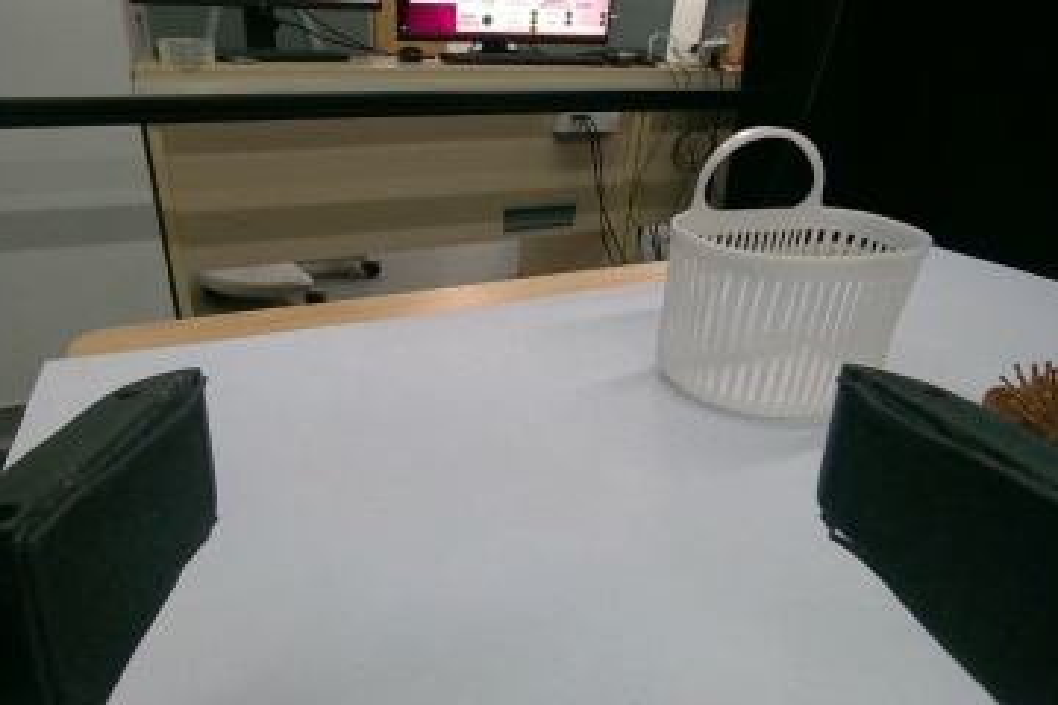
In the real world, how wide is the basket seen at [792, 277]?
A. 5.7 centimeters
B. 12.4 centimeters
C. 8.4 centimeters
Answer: B. 12.4 centimeters
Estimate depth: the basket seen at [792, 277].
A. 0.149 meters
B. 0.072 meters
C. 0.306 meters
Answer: C. 0.306 meters
